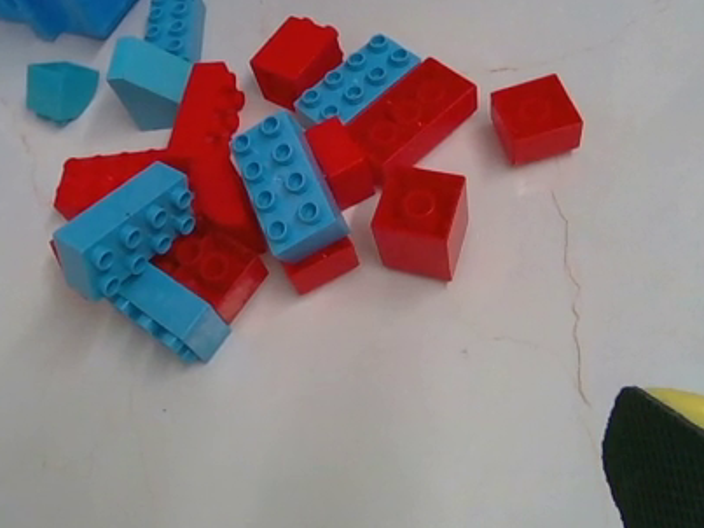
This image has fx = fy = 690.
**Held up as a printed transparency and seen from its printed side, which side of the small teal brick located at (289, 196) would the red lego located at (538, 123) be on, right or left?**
right

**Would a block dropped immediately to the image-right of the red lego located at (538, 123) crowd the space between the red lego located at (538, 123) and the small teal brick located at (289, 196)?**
no

